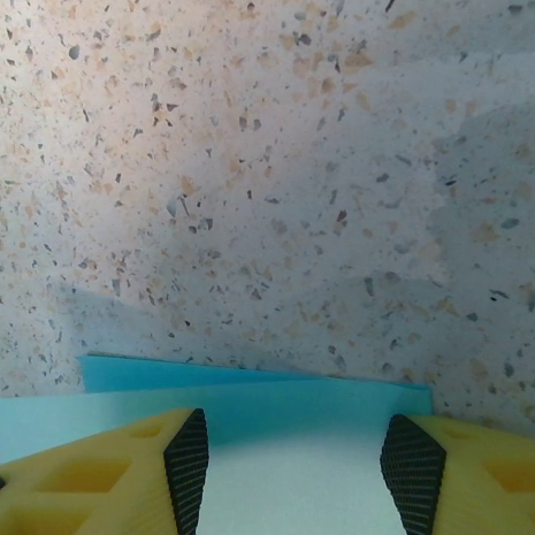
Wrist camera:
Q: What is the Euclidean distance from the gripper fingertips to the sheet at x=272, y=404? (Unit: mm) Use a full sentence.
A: The distance from the fingertips to the sheet at x=272, y=404 is 12 mm.
